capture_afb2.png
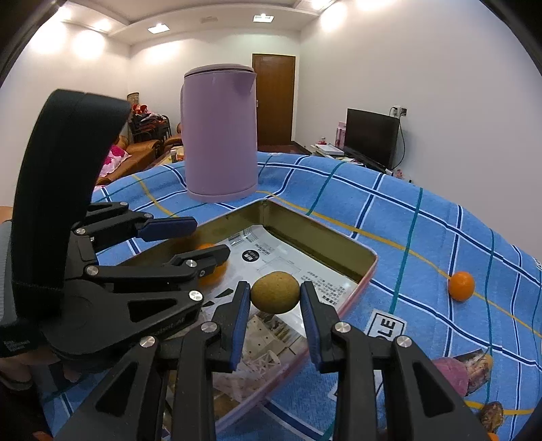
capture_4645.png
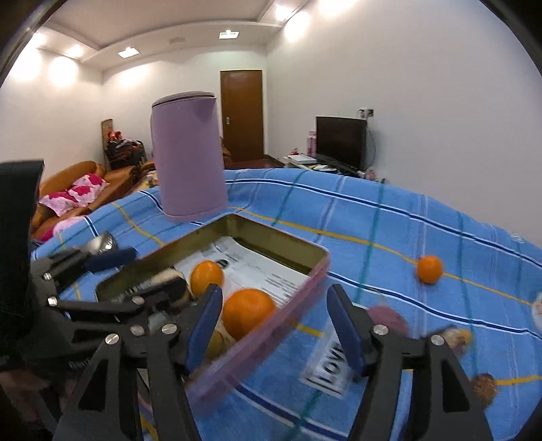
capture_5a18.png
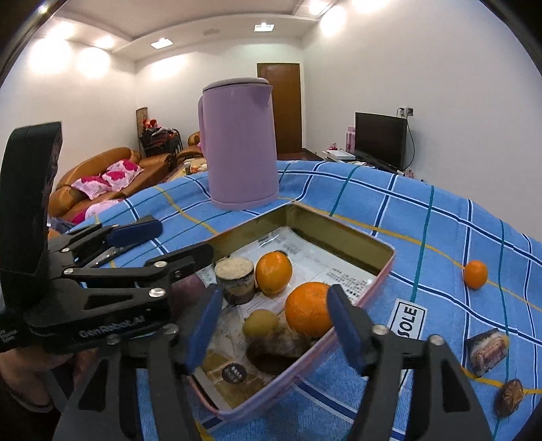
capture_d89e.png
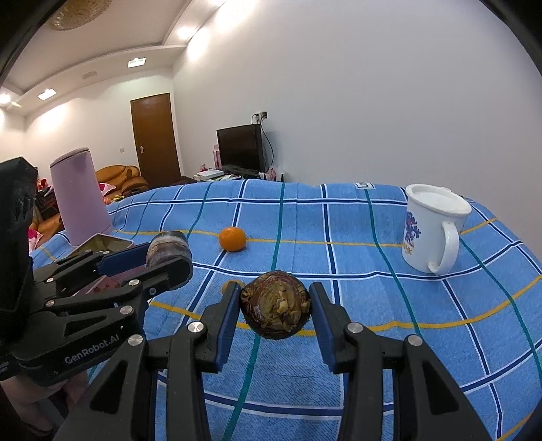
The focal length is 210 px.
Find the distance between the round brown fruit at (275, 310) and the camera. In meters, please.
0.101

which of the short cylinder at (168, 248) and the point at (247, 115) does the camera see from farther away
point at (247, 115)

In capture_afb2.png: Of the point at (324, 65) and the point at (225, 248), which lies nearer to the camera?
point at (225, 248)

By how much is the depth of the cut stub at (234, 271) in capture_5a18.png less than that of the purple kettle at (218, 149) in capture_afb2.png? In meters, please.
0.119

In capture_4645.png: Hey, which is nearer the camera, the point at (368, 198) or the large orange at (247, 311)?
large orange at (247, 311)

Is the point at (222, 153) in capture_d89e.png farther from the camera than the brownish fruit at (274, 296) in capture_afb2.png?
Yep.

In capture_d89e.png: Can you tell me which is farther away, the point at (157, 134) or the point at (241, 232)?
point at (157, 134)

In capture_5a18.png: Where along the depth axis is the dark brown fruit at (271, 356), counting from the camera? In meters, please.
0.140

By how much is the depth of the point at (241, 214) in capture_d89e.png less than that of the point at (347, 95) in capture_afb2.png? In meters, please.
1.629

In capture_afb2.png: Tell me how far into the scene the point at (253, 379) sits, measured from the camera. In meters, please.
0.122

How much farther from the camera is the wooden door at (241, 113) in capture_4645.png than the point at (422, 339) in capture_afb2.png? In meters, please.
3.627

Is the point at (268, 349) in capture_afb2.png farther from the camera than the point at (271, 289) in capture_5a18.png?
Nope.

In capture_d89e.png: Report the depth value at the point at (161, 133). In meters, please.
3.545

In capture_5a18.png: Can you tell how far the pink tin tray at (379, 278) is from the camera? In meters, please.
0.151

